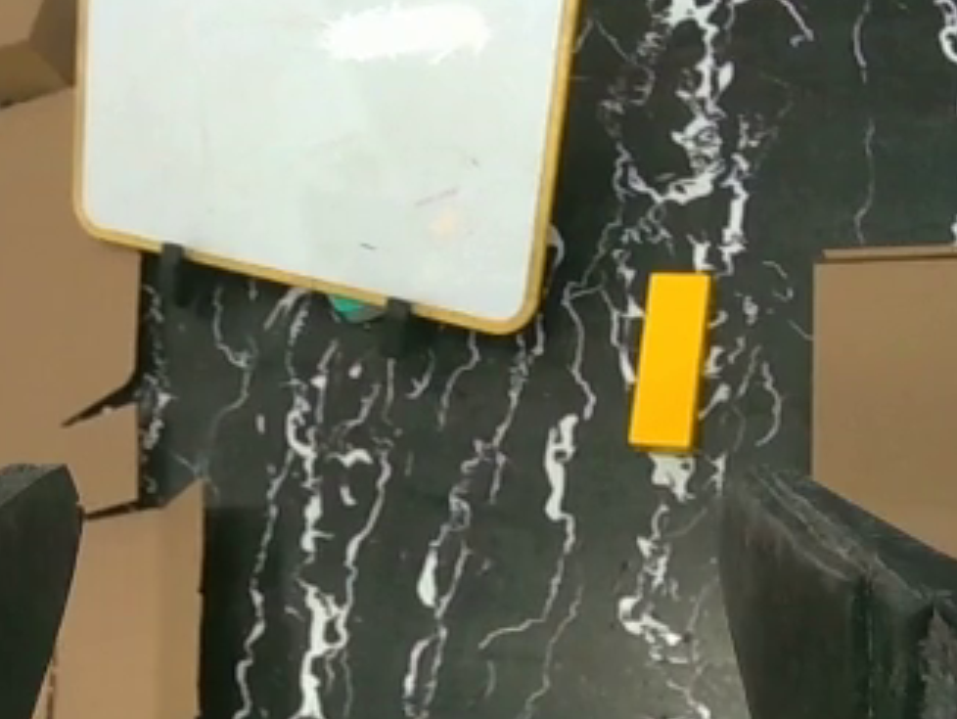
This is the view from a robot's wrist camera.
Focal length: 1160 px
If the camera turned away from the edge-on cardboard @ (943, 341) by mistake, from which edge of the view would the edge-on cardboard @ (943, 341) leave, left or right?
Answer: right
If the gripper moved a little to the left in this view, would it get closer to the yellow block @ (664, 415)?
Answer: no
